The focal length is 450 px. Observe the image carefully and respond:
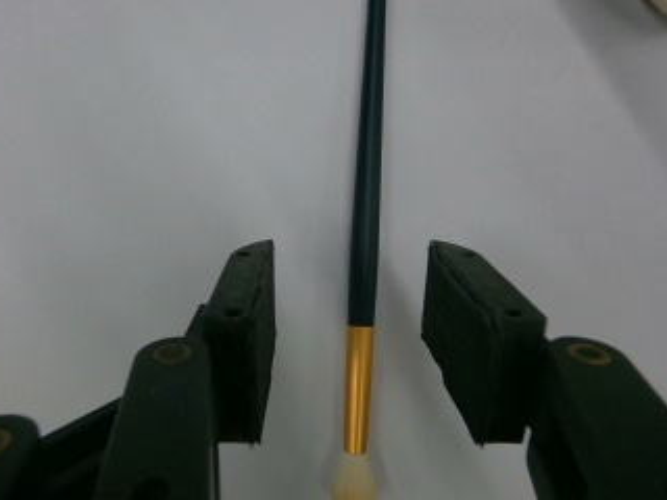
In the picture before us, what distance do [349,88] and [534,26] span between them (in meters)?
0.062

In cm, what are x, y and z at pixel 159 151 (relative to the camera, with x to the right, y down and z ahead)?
(-5.1, -2.9, 13.1)

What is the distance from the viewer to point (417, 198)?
137mm

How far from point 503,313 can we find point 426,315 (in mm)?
30

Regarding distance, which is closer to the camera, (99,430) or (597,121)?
(99,430)

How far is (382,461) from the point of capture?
13.2 cm

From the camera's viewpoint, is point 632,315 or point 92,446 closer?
point 92,446

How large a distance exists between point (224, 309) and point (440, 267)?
0.147ft

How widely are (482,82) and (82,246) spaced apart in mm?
130

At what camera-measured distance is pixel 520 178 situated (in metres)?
0.140

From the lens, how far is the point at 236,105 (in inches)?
5.27

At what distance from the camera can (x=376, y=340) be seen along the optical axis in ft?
0.440

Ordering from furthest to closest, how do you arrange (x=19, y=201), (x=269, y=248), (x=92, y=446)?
(x=19, y=201) > (x=269, y=248) > (x=92, y=446)

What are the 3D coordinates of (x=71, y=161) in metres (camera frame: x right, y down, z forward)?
(-0.077, -0.026, 0.129)

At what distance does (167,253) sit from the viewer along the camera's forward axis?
0.426 ft

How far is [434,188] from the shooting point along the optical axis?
13.8 centimetres

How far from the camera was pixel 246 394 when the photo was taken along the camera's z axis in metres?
0.073

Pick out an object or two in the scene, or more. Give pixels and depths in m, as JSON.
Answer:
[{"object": "paintbrush", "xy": [365, 188], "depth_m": 0.133}]
